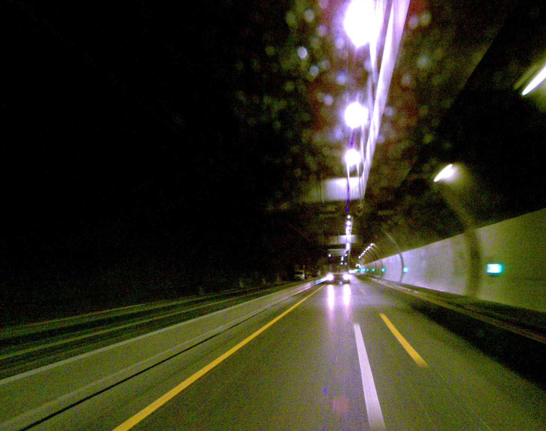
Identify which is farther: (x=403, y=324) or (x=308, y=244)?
(x=308, y=244)

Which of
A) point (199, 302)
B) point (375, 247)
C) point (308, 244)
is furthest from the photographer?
point (308, 244)

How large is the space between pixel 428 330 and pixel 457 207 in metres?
8.48

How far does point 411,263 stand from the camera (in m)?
29.0

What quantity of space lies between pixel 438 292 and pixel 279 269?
3940 cm

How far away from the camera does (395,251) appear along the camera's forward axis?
120 feet

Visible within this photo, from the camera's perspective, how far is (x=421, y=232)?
22.1m

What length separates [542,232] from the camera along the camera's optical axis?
8.72m

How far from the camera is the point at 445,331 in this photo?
7.63 meters

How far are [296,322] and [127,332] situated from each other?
16.5 ft

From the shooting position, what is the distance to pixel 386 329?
8.39 meters

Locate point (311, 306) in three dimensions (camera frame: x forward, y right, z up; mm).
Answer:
(15298, 1839, -4121)

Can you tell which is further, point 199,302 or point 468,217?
point 199,302

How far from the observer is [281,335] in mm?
8622

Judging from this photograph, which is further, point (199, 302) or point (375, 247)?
point (375, 247)

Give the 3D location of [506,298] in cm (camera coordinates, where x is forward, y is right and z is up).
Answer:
(1050, 822, -280)

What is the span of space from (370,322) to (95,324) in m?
9.83

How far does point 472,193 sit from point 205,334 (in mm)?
10609

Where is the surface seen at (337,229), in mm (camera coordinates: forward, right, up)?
(55589, 10802, -2175)

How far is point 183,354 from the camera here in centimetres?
694

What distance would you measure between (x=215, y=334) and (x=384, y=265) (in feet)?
153

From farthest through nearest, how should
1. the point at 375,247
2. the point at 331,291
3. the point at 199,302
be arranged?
the point at 375,247
the point at 331,291
the point at 199,302

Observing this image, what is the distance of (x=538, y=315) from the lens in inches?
319
